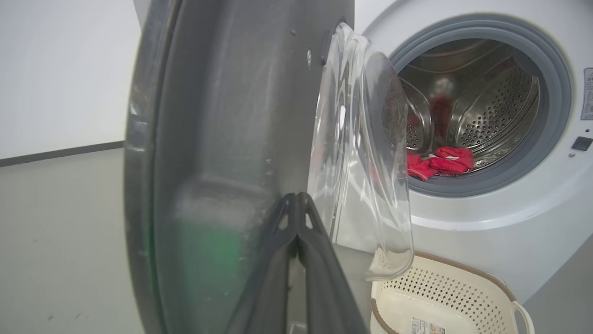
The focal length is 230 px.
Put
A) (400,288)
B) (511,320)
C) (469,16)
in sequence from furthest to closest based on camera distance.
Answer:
(400,288), (511,320), (469,16)

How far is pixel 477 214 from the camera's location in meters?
0.48

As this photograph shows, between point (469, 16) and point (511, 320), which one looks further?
point (511, 320)

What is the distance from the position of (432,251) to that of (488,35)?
463mm

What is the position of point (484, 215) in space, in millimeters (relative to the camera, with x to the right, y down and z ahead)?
(403, 80, 473)

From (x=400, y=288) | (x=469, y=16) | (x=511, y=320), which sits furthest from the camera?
(x=400, y=288)

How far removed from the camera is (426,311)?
579 mm

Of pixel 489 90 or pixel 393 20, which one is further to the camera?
pixel 489 90

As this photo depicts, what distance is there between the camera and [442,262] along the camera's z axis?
0.55 meters

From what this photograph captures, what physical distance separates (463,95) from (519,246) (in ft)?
1.47

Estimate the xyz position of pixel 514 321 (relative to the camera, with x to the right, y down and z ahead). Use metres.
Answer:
(0.443, 0.290, 0.430)

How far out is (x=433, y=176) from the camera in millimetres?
541

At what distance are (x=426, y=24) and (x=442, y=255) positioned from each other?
50.5cm

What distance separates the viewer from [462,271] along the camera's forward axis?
529 mm

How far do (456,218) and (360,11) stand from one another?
18.61 inches

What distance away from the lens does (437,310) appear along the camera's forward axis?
1.896ft

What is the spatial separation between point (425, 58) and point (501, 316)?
0.69m

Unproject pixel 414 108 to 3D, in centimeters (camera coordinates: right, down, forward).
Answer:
(39.4, -23.4, 75.1)

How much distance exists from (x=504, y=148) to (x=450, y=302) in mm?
408

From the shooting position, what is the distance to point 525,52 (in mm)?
324

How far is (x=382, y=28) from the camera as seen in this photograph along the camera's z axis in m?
0.39

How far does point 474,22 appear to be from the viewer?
1.100 feet

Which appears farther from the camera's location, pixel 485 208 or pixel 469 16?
pixel 485 208
